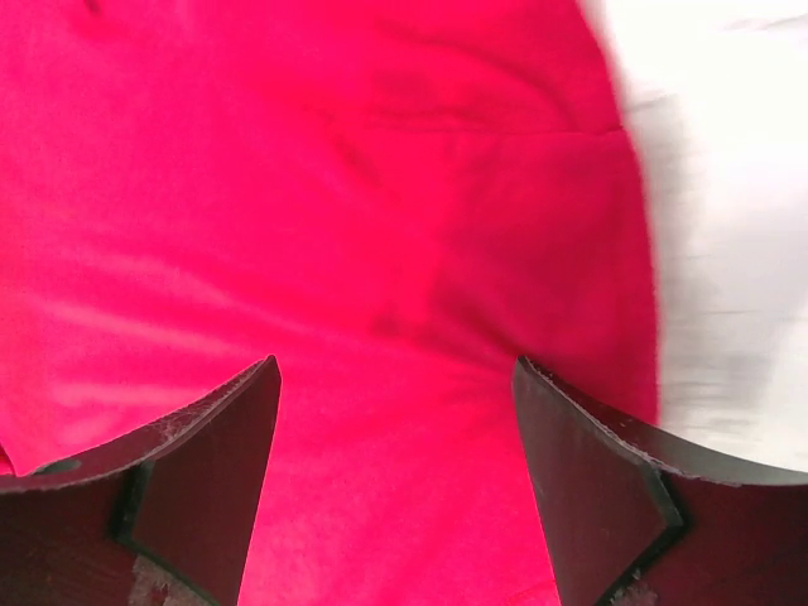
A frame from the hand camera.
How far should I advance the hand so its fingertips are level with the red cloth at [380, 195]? The red cloth at [380, 195]: 0.049 meters.
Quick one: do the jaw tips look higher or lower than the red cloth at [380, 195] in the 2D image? The jaw tips are lower in the 2D image.
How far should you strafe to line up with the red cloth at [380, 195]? Best guess: 0.004 meters to the left.
